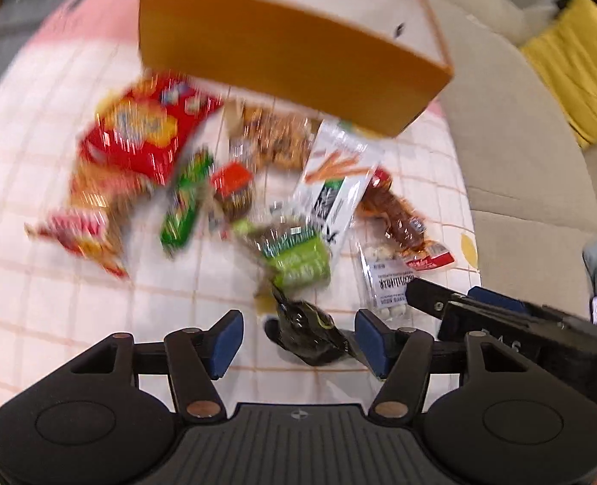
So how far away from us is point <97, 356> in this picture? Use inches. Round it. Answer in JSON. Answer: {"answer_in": 3}
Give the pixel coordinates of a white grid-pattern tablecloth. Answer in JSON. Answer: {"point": [61, 297]}
